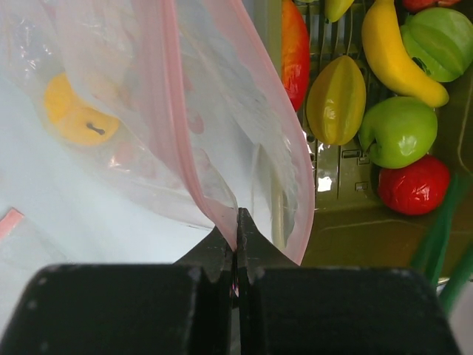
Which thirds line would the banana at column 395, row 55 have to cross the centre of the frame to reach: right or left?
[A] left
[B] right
[A]
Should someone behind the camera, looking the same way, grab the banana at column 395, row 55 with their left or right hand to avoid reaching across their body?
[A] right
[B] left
[A]
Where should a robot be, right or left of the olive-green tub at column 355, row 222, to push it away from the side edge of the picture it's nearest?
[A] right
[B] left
[A]
